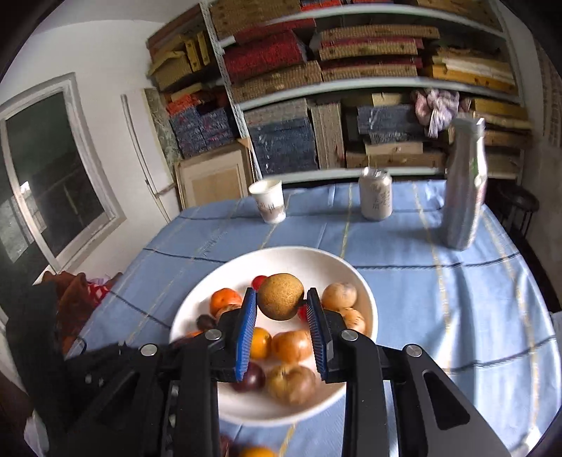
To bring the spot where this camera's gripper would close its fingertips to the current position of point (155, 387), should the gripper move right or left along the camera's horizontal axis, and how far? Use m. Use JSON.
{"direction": "left", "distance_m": 0.043}

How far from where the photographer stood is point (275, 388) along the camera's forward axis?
159mm

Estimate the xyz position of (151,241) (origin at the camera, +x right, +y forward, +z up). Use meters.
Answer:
(-0.386, 0.556, -0.004)

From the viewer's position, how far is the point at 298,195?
55.0cm

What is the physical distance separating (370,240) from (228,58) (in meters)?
1.229

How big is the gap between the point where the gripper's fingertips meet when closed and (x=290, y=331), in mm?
91

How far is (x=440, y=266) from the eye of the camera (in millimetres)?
261

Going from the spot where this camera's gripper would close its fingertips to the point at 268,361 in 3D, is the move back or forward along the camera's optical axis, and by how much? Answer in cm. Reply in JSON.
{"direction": "forward", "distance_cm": 8.5}

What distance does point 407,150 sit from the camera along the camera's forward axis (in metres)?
0.992

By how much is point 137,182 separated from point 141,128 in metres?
0.397

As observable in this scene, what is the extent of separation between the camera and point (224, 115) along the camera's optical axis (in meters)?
1.243

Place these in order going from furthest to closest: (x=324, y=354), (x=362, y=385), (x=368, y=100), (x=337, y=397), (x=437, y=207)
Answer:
(x=368, y=100) > (x=437, y=207) > (x=337, y=397) > (x=324, y=354) > (x=362, y=385)

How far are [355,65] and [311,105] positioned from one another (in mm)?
375

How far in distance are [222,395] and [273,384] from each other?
0.071m

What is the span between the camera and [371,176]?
35.9 cm

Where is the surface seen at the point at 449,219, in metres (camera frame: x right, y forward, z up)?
(0.268, 0.272, 0.033)

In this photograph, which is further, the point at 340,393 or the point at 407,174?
the point at 407,174

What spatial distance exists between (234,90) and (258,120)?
25.1cm

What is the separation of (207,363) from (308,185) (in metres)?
1.357

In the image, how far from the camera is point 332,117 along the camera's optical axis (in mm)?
1070

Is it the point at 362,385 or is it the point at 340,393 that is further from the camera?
the point at 340,393

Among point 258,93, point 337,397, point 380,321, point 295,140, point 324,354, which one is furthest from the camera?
point 295,140

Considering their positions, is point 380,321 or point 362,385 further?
point 380,321

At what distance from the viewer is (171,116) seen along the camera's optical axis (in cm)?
131.8

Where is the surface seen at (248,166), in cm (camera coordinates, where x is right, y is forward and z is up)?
(-20.7, 125.0, 44.5)

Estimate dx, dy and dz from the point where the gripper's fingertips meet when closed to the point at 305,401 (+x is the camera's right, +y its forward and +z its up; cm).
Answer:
(1.9, 2.3, -10.6)

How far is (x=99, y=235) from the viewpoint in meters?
1.000
